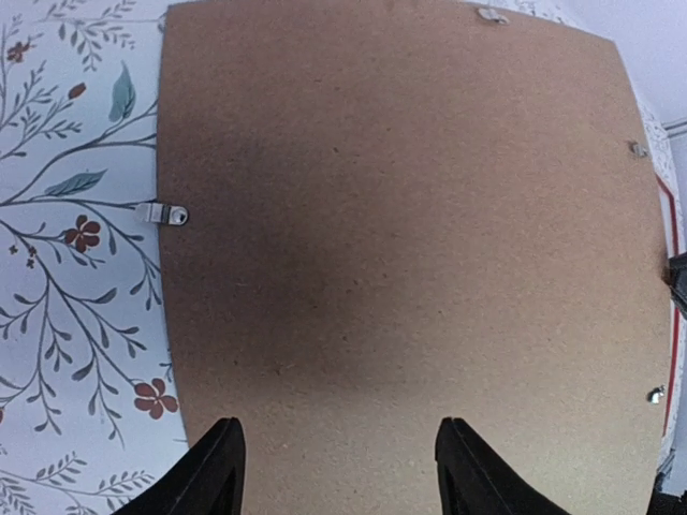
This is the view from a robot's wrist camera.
Q: Determine how far the end effector tips are from the small metal clip at 148,211. In millimetres, please. No need to be exact. Number only.
A: 116
